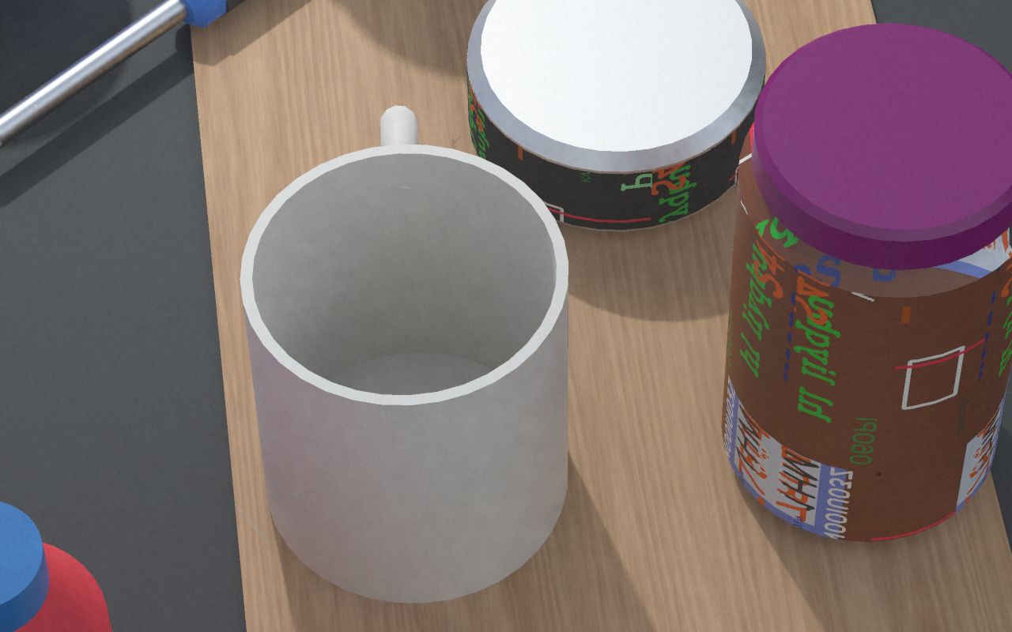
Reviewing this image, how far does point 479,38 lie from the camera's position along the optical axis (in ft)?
3.166

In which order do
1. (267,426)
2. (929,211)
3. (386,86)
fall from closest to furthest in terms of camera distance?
(929,211) → (267,426) → (386,86)

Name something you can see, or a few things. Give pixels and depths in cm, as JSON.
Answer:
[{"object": "mug", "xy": [409, 317], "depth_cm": 92.3}, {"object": "can", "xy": [616, 103], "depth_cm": 94.9}]

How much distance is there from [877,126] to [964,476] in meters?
0.118

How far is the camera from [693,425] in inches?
36.45

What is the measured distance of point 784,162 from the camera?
0.809 meters

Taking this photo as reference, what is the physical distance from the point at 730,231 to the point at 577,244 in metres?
0.044

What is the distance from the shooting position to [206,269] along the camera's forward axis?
964 mm

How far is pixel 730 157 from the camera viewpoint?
957 mm

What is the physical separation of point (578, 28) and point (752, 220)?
0.521 ft

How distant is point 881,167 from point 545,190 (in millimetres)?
167

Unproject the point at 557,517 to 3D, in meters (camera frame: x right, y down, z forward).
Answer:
(0.014, 0.054, 0.907)

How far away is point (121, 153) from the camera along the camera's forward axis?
990mm

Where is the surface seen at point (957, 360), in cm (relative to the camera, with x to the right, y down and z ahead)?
(11.1, 1.1, 83.7)

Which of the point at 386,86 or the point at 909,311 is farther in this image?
the point at 386,86

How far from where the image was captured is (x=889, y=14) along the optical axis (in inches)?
40.08

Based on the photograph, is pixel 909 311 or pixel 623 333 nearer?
pixel 909 311

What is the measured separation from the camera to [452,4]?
3.342 feet
